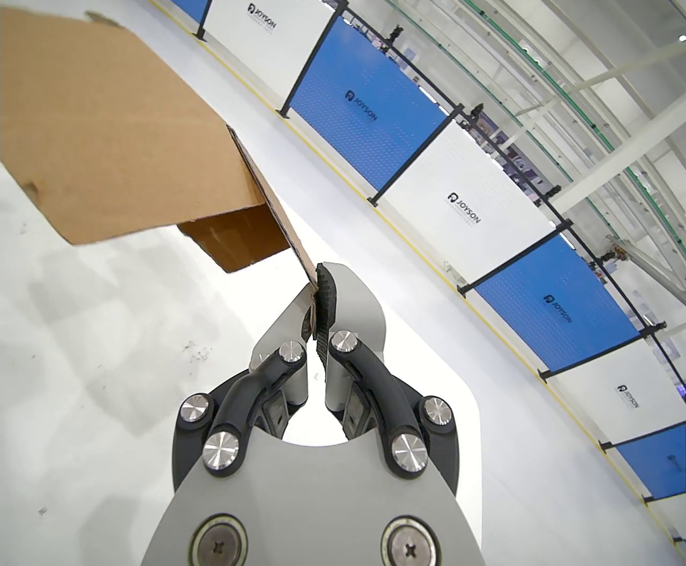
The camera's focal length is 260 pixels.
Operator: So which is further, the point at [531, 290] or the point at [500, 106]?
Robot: point at [500, 106]
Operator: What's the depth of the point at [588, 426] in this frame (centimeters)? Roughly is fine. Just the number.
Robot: 279
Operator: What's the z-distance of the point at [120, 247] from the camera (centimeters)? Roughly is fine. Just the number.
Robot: 26
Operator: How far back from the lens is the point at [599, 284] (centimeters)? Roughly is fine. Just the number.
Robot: 223
